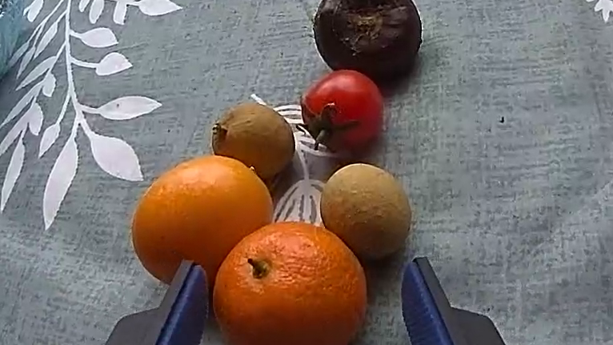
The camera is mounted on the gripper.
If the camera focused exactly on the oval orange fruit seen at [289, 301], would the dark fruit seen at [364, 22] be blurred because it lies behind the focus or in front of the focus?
behind the focus
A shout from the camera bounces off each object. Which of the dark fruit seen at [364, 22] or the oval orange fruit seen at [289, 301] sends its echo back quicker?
the oval orange fruit
